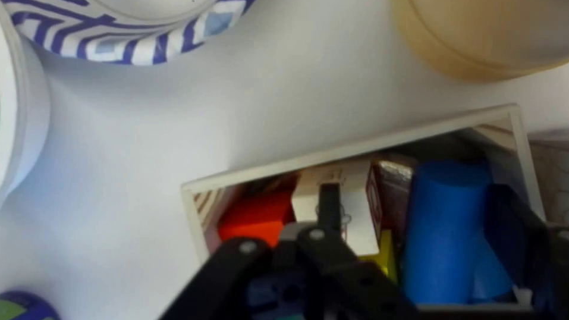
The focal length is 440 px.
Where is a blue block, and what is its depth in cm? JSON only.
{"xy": [446, 230], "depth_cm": 16.8}
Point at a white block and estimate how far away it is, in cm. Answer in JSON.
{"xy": [359, 200], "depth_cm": 16.7}
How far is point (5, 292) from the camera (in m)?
0.24
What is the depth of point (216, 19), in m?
0.19
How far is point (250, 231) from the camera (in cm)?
17.6
